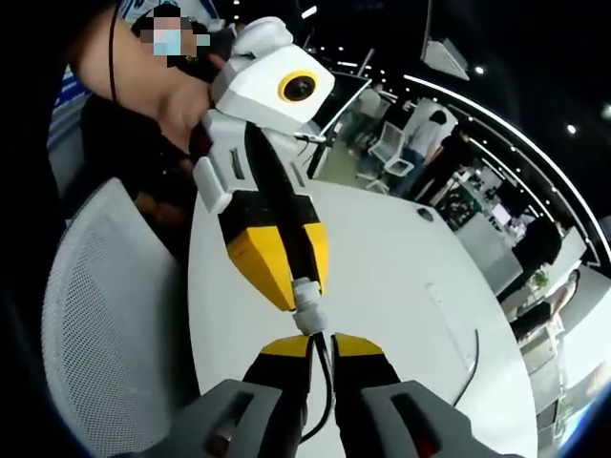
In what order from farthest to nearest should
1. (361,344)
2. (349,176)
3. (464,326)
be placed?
(349,176), (464,326), (361,344)

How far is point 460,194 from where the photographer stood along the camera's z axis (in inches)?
83.24

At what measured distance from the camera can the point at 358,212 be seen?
63.5 cm

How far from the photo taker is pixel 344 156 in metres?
3.491

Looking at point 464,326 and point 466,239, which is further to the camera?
point 466,239

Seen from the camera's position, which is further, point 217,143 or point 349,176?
point 349,176

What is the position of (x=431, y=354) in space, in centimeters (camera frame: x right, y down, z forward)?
(26.5, 26.7, 34.6)

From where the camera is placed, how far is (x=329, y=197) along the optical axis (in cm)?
62.6

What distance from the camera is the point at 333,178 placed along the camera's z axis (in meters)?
2.562

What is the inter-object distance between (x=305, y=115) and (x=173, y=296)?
32.8 cm

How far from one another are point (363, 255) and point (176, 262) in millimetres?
427

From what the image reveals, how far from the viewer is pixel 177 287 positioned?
0.289m

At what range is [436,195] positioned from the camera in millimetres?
2481

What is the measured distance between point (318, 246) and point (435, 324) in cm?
47.7

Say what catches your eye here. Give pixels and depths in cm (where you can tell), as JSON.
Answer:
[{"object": "gland", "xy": [307, 303], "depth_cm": 10.8}, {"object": "black cable", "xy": [327, 388]}]

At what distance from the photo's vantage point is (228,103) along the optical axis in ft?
0.317

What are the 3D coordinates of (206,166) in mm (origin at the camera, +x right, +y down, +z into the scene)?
(-58, -38, 94)
